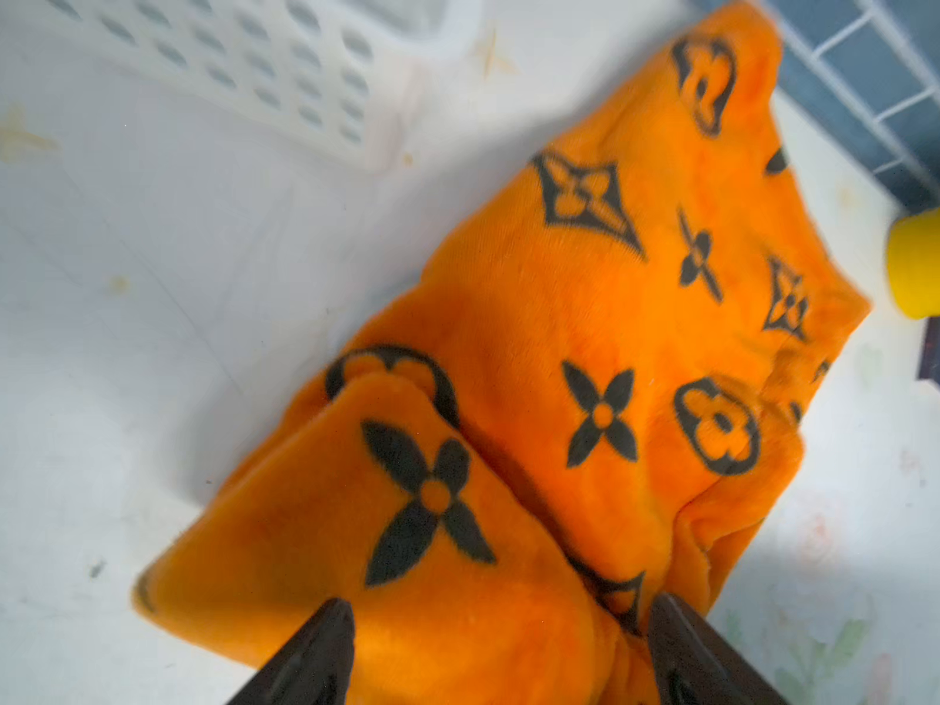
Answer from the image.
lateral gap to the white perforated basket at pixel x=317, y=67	5.9 centimeters to the left
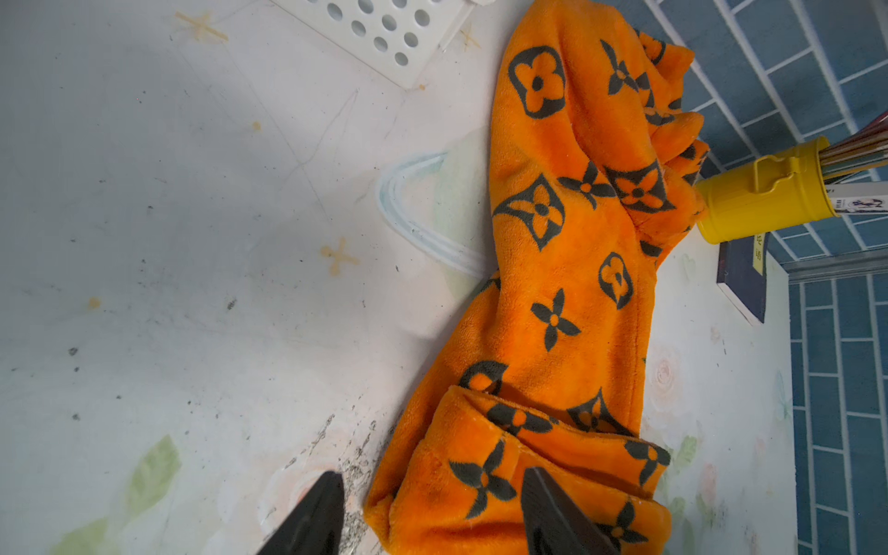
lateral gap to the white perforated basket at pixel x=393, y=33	2.6 centimeters to the left
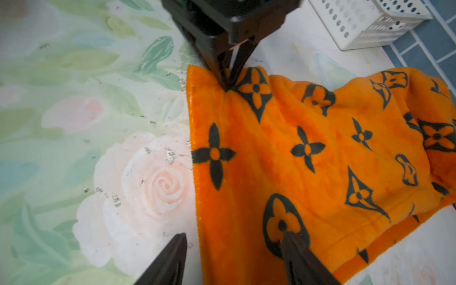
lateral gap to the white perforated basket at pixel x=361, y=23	24.1 centimeters to the right
